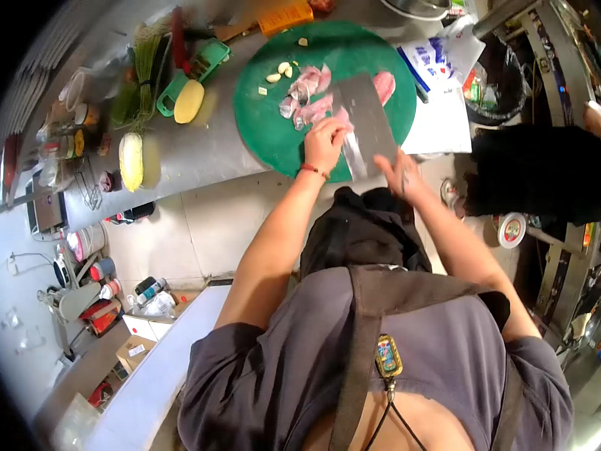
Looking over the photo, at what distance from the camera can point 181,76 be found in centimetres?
54.2

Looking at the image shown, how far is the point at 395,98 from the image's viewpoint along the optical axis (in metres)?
0.432

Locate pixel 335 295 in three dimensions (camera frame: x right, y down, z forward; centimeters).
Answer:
(3.1, 6.2, 20.0)

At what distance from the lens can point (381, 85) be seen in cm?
41.7

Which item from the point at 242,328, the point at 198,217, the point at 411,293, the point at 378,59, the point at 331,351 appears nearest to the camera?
the point at 331,351

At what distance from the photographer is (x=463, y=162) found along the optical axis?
3.466 feet

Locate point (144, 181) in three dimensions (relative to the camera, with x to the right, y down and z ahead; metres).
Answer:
(-0.518, -0.150, 0.630)

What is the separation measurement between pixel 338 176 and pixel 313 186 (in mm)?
88

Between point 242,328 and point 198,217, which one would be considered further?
point 198,217

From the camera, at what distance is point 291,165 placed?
50.7 cm

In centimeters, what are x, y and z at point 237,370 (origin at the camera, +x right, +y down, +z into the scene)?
(-5.8, 12.2, 16.5)

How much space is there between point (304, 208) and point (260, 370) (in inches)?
11.42

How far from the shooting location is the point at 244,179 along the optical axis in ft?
4.713

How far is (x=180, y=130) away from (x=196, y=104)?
100 mm

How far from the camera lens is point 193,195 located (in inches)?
58.27

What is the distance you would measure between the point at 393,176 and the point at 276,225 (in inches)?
9.16

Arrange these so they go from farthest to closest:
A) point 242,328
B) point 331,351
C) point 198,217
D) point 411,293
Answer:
point 198,217, point 242,328, point 411,293, point 331,351

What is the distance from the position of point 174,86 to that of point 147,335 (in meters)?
1.546

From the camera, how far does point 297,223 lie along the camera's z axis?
0.390 m

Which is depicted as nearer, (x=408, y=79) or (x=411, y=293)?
(x=411, y=293)

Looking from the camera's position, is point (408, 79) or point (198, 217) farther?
point (198, 217)

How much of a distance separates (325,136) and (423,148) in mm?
266

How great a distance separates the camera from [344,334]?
178 mm
